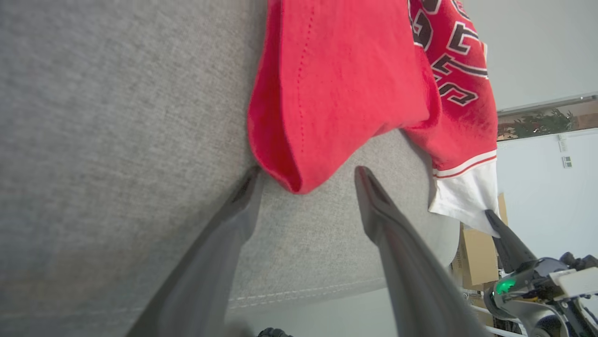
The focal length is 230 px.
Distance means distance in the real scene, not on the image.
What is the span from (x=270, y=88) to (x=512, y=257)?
14.41 inches

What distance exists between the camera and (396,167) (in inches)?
8.06

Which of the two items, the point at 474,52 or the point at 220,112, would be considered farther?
the point at 474,52

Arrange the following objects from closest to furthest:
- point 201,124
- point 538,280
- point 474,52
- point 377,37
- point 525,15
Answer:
point 201,124 → point 377,37 → point 474,52 → point 538,280 → point 525,15

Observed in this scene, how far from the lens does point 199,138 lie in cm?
8.2

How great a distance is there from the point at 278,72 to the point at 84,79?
0.06m

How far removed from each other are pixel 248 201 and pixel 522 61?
111.1 cm

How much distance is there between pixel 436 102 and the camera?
8.59 inches

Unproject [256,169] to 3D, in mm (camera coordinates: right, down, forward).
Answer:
(-18, 3, 96)

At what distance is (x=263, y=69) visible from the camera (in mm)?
94

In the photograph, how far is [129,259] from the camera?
0.231ft

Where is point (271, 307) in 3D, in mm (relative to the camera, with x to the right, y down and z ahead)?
(-14, 80, 122)

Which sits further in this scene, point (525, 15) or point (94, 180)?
point (525, 15)

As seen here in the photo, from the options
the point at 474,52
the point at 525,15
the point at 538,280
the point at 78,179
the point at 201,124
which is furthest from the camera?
the point at 525,15

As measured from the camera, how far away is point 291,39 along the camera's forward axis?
9.3 cm

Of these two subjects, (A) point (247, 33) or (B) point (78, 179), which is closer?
(B) point (78, 179)

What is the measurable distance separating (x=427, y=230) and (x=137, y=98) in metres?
0.32

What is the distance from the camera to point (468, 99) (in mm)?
233

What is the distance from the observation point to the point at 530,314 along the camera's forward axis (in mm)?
243

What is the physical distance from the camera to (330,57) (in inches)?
4.39

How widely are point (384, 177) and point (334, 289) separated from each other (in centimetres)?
9.5

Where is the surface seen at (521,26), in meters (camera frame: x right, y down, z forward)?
(0.692, -0.417, 0.660)

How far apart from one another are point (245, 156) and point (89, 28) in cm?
6.1
